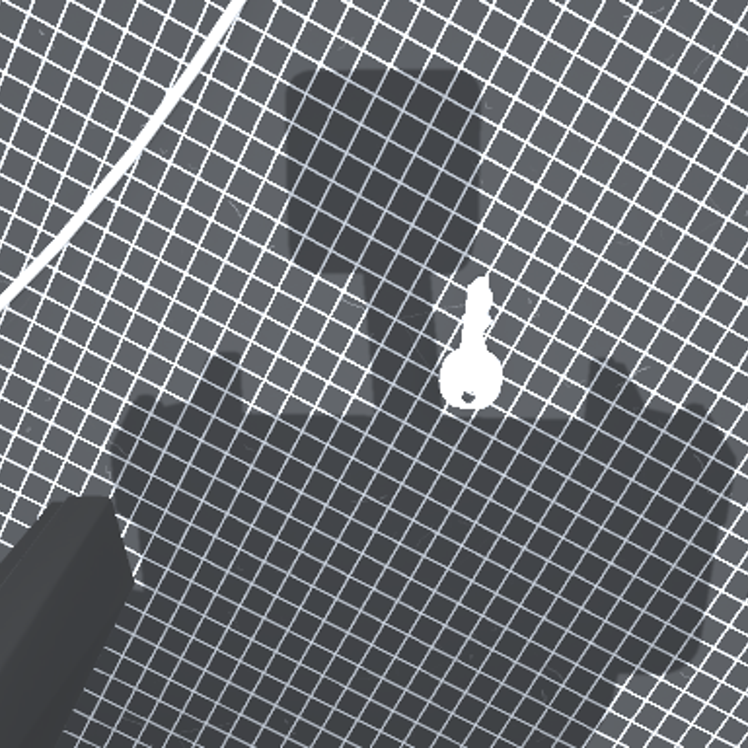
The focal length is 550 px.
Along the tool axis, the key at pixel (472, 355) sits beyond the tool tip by 9 centimetres.
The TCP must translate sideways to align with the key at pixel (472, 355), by 2 centimetres to the right.
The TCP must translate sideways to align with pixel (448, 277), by 1 centimetre to the right.
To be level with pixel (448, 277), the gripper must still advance 10 centimetres.
